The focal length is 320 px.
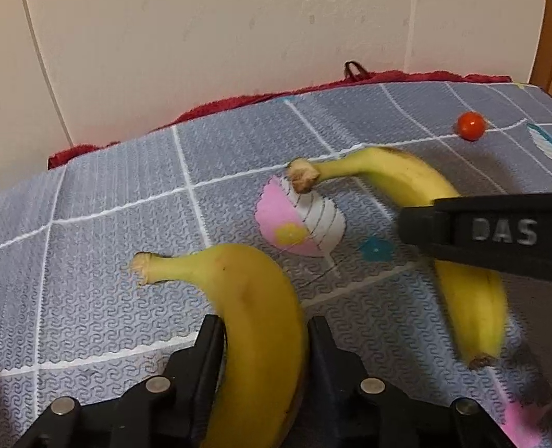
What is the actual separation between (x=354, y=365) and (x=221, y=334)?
1.79 inches

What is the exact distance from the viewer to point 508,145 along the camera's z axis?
0.244 m

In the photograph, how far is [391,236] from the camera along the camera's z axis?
0.169 metres

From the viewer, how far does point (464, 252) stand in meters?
0.069

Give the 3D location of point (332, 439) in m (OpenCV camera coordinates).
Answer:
(0.015, 0.053, 0.065)

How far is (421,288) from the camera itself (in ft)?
0.475

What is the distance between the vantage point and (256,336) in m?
0.099

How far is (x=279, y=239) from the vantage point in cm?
17.0

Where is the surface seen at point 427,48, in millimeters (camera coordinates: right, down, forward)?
(197, -227, 333)

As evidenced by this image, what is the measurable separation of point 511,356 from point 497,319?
43 millimetres

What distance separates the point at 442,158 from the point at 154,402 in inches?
9.63

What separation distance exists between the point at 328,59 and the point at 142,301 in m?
0.297

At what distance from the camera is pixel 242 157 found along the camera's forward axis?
22.4 cm

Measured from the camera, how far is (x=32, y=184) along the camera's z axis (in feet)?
0.720

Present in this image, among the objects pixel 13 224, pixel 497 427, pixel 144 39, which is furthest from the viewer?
pixel 144 39

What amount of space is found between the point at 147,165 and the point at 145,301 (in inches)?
4.67

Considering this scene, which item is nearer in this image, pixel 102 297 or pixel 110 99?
pixel 102 297

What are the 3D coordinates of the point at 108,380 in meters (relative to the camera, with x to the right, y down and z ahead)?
(-0.073, 0.068, 0.113)

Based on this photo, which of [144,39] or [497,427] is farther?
[144,39]

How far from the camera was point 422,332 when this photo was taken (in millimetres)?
128

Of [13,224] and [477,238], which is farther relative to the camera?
[13,224]

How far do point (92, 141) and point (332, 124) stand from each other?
229 millimetres

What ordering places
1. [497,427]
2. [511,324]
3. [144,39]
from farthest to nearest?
[144,39]
[511,324]
[497,427]
